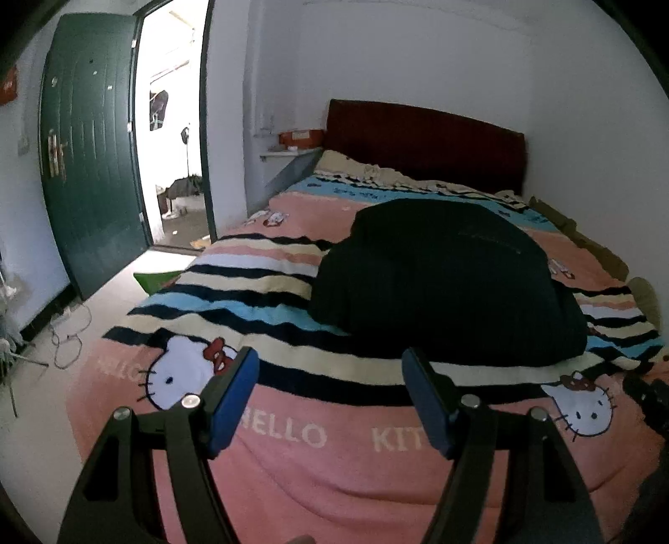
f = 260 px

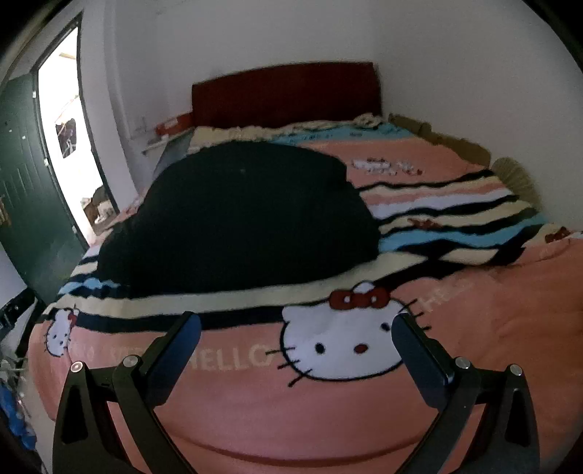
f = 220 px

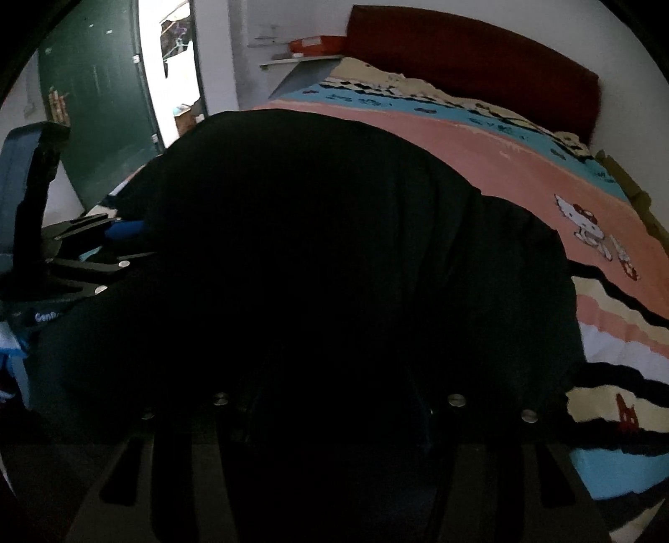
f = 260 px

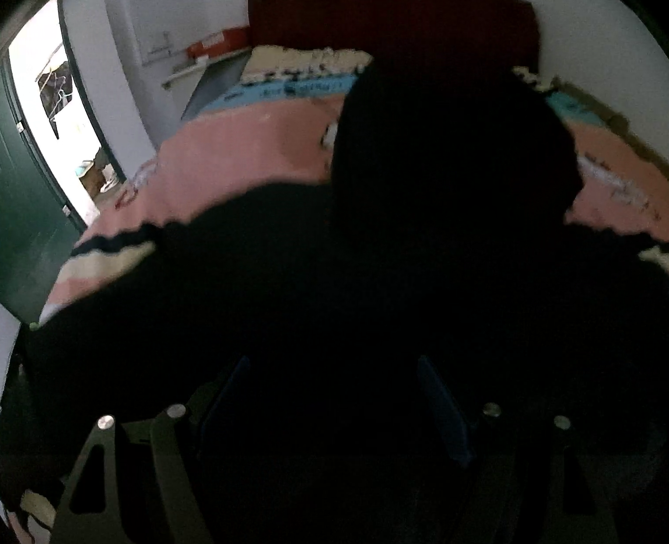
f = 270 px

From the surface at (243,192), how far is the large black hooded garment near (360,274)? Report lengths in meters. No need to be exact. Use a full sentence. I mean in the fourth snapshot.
The estimated distance from the large black hooded garment near (360,274) to the surface at (243,192) is 0.1 m.
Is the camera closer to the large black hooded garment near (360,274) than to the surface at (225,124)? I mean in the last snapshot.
yes
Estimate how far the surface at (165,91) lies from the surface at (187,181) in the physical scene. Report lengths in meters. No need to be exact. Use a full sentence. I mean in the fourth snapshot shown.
A string stretched from the surface at (187,181) to the surface at (165,91) would measure 0.9 m.
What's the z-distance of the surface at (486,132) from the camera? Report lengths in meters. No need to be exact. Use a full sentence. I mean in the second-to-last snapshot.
Judging by eye, the surface at (486,132) is 0.6 m from the camera.
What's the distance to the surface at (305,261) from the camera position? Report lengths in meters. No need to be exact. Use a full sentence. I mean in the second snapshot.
The camera is separated from the surface at (305,261) by 0.3 m.
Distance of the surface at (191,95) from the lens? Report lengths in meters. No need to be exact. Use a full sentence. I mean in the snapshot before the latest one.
The z-distance from the camera to the surface at (191,95) is 1.8 m.
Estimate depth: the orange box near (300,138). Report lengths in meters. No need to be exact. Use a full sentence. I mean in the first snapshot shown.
The distance from the camera to the orange box near (300,138) is 1.5 m.
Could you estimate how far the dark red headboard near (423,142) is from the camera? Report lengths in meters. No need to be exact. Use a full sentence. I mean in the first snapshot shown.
Judging by eye, the dark red headboard near (423,142) is 1.4 m from the camera.
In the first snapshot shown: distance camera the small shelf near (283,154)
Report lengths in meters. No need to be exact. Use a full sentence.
The estimated depth of the small shelf near (283,154) from the camera is 1.3 m.
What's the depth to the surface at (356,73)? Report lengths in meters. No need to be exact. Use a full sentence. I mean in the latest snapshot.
Looking through the camera, the surface at (356,73) is about 0.8 m away.
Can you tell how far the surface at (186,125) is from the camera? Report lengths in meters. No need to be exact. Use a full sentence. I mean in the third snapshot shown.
The photo places the surface at (186,125) at a depth of 2.0 m.
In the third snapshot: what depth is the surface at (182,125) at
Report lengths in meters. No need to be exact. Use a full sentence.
The distance between the lens and the surface at (182,125) is 1.9 m.
